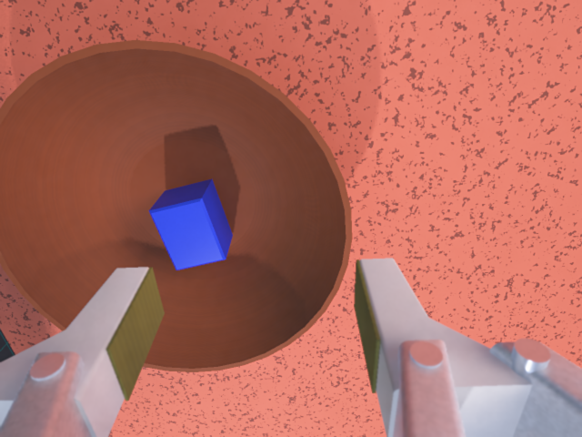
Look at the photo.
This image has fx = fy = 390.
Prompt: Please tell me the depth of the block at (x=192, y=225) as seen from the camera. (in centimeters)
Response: 19.9 centimeters

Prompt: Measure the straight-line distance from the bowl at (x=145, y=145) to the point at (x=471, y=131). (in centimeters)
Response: 17.7 centimeters

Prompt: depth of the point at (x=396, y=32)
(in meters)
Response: 0.190 meters

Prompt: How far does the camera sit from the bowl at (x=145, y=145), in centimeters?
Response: 21.0 centimeters

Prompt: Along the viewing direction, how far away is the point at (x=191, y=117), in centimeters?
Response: 20.1 centimeters

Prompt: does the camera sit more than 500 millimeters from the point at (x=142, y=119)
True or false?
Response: false

